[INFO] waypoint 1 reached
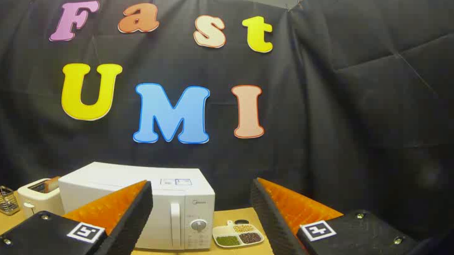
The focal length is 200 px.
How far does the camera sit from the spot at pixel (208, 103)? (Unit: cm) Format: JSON {"estimate_cm": 95.1}
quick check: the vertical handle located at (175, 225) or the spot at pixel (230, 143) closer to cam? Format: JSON {"estimate": "vertical handle located at (175, 225)"}
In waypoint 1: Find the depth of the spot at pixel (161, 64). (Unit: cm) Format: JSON {"estimate_cm": 89.7}
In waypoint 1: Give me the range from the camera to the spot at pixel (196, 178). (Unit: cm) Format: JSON {"estimate_cm": 55.6}
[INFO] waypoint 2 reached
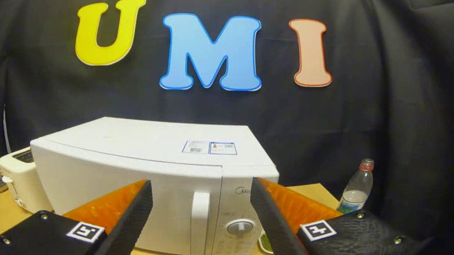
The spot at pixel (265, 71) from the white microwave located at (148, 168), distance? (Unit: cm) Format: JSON {"estimate_cm": 56.6}
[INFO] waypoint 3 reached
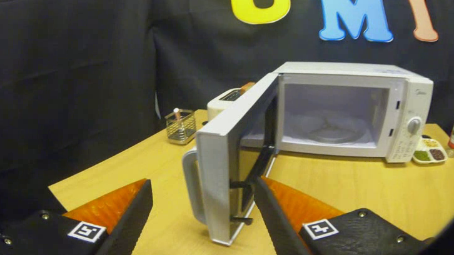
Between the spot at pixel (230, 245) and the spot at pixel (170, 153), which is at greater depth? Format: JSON {"estimate": "spot at pixel (170, 153)"}
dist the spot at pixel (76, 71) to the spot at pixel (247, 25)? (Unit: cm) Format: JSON {"estimate_cm": 78.7}
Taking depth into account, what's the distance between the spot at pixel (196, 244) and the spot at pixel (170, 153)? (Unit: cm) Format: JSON {"estimate_cm": 36.1}
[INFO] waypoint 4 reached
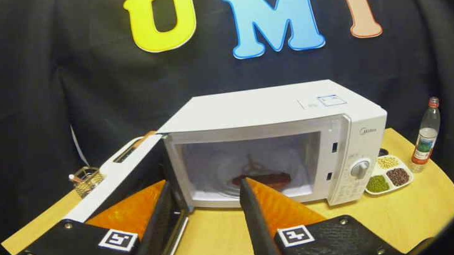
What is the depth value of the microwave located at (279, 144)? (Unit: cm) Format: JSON {"estimate_cm": 58.2}
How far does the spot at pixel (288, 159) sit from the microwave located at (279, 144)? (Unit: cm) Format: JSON {"estimate_cm": 8.2}
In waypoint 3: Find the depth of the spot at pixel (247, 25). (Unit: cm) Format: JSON {"estimate_cm": 80.3}
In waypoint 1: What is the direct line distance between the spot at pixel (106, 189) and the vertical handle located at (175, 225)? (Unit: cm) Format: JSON {"estimate_cm": 18.8}
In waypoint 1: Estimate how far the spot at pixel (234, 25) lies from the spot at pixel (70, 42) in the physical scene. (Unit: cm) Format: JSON {"estimate_cm": 93.0}
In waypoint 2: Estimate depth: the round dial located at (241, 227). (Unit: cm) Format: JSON {"estimate_cm": 25.7}
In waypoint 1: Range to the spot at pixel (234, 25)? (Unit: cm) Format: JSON {"estimate_cm": 102.5}
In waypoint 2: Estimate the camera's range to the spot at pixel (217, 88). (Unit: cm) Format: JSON {"estimate_cm": 67.4}
